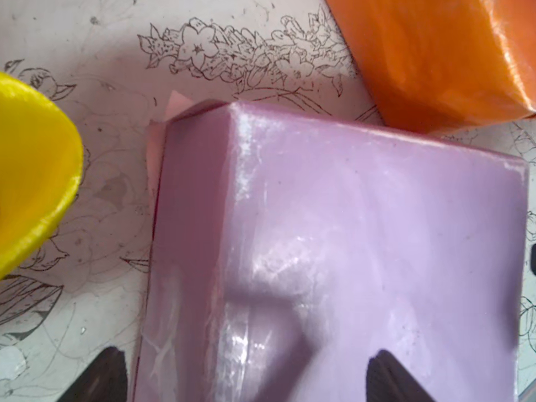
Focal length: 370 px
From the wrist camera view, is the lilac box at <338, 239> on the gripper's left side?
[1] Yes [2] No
[2] No

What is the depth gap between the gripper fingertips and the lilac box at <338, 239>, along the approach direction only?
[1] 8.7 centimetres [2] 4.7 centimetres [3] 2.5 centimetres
[3] 2.5 centimetres

